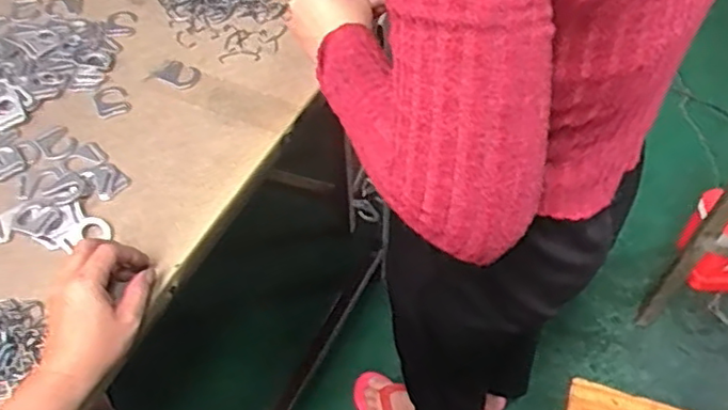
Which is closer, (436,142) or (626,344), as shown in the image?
(436,142)

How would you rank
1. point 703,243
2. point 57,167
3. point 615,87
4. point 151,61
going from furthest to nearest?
1. point 703,243
2. point 151,61
3. point 57,167
4. point 615,87

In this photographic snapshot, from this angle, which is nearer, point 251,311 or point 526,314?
point 526,314

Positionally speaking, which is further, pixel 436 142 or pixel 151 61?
pixel 151 61

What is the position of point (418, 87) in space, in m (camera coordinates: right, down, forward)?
(0.030, -0.065, 0.371)

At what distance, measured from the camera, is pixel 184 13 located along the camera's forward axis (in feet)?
2.684

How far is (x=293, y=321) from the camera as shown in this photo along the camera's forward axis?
1412 millimetres

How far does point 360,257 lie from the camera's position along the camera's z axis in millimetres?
1504

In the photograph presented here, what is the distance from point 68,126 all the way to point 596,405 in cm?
63.4

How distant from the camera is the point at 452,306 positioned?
0.709 meters

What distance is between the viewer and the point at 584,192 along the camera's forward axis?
565 millimetres

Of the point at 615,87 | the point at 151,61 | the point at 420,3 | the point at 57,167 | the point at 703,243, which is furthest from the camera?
the point at 703,243

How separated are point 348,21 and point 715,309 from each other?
127.3 cm

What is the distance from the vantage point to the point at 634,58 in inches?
16.65

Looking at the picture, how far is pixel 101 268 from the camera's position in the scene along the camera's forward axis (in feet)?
1.824

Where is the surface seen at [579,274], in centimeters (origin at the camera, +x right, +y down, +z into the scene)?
(21.0, 6.8, 65.7)

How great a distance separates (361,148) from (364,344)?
105.9cm

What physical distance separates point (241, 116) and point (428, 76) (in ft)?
1.306

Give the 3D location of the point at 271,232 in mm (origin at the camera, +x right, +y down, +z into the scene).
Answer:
(-201, 59, 1466)

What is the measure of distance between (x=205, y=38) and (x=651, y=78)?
1.738ft

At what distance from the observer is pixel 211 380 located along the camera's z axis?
130.1 centimetres

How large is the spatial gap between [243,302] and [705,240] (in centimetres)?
89.7

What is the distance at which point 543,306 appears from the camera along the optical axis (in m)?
0.695
